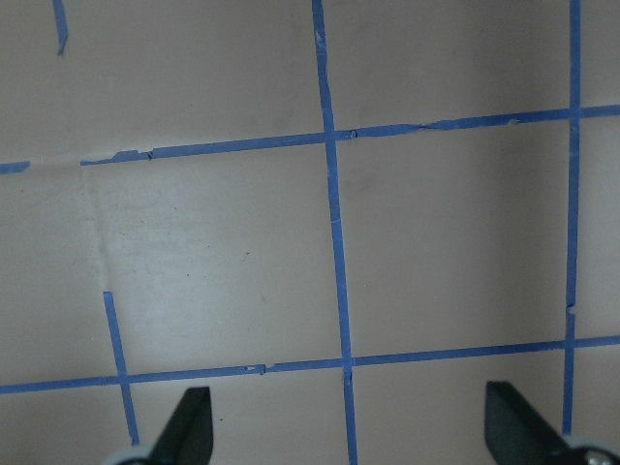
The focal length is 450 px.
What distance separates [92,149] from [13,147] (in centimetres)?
8.1

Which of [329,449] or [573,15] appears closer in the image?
[573,15]

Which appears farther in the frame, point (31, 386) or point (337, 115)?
point (31, 386)

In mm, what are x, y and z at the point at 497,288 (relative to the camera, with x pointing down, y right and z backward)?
(58, 194, -473)

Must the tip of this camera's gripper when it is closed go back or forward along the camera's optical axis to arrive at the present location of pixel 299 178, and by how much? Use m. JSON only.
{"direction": "forward", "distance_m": 0.294}

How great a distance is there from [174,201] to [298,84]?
0.559 ft

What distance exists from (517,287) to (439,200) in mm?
126

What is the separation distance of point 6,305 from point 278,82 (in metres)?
0.38

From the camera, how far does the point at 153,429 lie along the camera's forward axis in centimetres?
51.0

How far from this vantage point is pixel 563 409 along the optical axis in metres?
0.50

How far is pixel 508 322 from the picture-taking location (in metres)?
0.48

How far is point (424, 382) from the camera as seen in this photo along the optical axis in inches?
19.48

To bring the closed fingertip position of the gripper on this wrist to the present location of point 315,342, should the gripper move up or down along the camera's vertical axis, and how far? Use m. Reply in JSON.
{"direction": "down", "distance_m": 0.061}

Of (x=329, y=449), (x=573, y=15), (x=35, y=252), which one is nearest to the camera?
(x=573, y=15)

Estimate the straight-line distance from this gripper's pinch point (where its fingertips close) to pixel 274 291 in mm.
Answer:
321

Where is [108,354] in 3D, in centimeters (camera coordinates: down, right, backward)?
(13.3, -22.2, -49.3)

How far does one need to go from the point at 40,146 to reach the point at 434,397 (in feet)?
1.61

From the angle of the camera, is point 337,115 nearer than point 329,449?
Yes

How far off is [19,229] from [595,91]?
59.4cm

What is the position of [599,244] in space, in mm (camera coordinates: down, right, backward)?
(12, 295, -462)

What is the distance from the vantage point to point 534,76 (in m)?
0.43

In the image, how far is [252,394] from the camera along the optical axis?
500 millimetres

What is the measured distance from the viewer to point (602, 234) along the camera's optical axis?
0.46 m

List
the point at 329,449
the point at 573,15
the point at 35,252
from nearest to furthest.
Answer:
the point at 573,15
the point at 35,252
the point at 329,449

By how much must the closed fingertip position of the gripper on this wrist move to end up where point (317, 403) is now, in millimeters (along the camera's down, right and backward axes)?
(132, -6, -341)

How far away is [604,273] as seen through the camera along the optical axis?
0.47m

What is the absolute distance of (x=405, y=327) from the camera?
483mm
